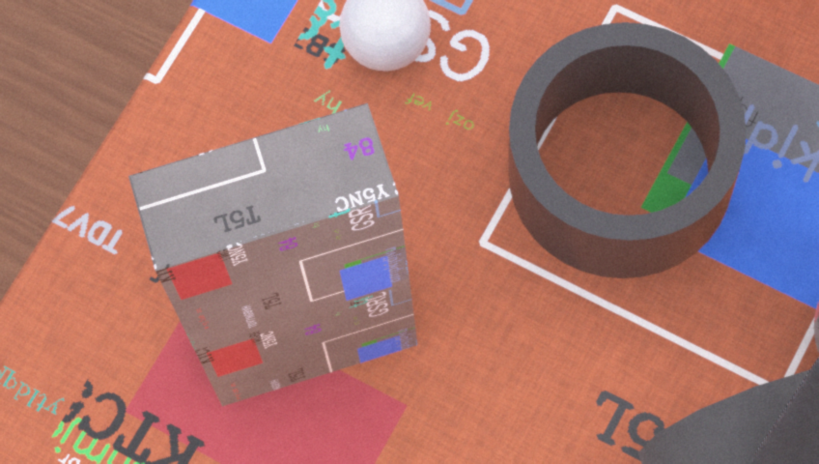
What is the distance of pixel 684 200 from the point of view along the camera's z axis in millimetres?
802

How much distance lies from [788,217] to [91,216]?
30.2cm

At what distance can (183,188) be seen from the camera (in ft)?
2.21

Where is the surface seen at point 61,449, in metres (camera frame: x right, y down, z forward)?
(-0.146, 0.091, 0.826)

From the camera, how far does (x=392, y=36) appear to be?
2.780 feet

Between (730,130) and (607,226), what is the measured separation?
0.07 metres

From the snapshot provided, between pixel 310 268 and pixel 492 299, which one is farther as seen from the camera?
pixel 492 299

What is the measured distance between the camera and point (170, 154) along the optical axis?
871mm

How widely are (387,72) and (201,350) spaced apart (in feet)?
0.60

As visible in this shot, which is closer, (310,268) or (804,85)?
(310,268)

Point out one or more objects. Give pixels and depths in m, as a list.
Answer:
- box (282, 253): 0.688 m

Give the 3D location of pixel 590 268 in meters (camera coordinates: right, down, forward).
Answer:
(0.077, 0.015, 0.837)

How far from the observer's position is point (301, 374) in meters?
0.82

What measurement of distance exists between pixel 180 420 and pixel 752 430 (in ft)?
0.88

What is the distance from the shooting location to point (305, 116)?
0.87m

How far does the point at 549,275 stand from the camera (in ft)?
2.77

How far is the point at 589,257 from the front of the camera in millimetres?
825
